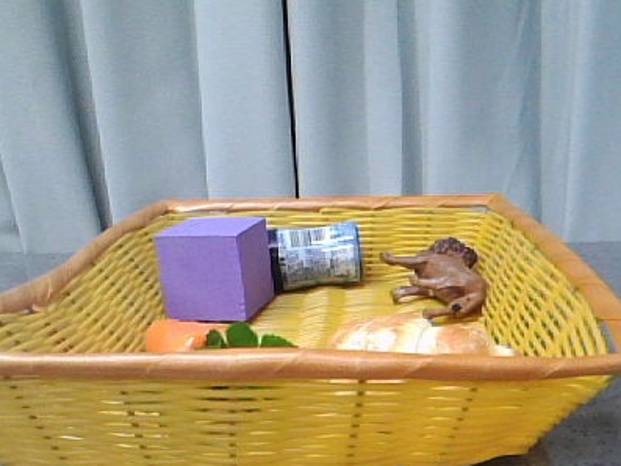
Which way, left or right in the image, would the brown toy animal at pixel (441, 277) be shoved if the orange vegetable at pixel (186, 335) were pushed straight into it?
right
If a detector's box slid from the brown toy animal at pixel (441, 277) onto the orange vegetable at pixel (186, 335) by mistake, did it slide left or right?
left
